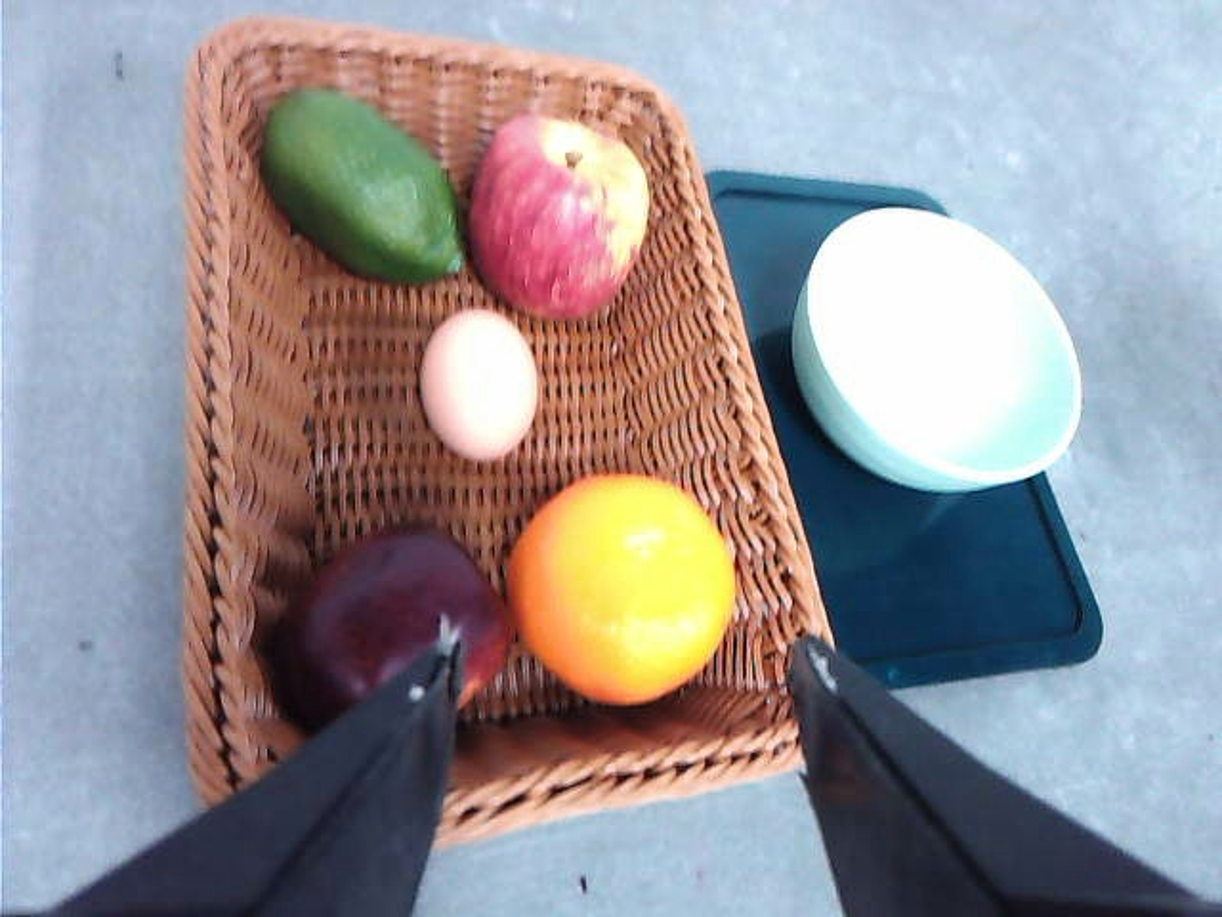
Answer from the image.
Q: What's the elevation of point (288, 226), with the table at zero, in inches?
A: 0.8 inches
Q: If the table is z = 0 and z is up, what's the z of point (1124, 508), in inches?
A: 0.0 inches
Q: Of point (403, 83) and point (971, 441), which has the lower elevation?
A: Point (971, 441)
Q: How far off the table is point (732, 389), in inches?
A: 2.4 inches
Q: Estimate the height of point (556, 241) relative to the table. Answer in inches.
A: 2.7 inches
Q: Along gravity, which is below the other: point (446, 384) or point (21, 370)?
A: Point (21, 370)
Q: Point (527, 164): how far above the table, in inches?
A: 3.2 inches
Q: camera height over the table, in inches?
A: 12.7 inches
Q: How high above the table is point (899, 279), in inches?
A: 1.1 inches
